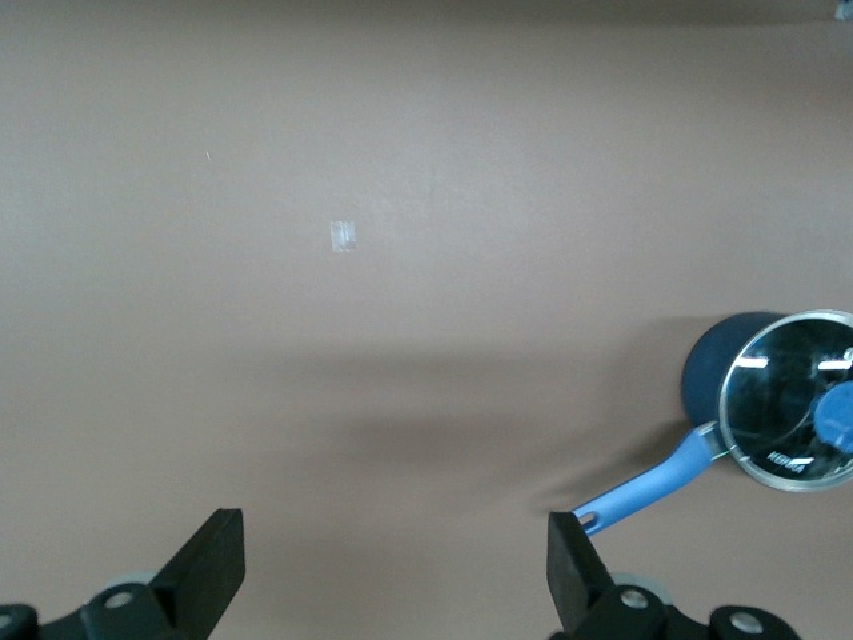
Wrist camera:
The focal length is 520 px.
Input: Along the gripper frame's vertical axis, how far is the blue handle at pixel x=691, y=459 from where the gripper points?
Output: down 3.5 inches
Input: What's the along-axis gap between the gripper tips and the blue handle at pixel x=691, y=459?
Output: about 12.1 inches
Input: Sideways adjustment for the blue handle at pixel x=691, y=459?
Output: right 9.9 inches
